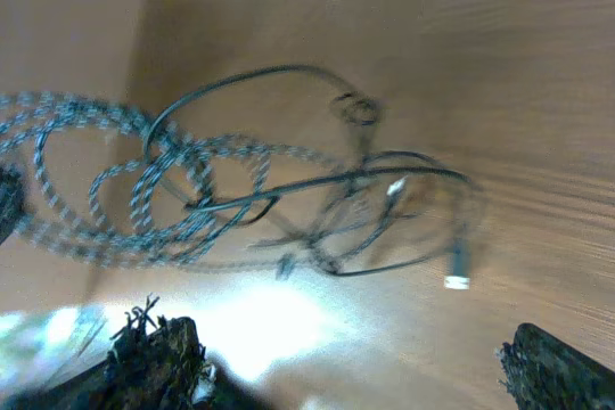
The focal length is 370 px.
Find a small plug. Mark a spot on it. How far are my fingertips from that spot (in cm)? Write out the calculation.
Where the fingertips would meet: at (358, 339), depth: about 9.5 cm
Small plug: at (457, 279), depth: about 35.0 cm
Forward = object depth - fingertip depth = 35.0 - 9.5 = 25.5 cm
Right of the fingertips: about 9.3 cm
Down from the fingertips: about 3.7 cm
Distance = sqrt(forward^2 + right^2 + down^2) = sqrt(25.5^2 + 9.3^2 + 3.7^2) = 27.4 cm
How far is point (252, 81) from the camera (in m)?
0.56
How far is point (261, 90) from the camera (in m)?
0.55
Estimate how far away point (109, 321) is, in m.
0.77
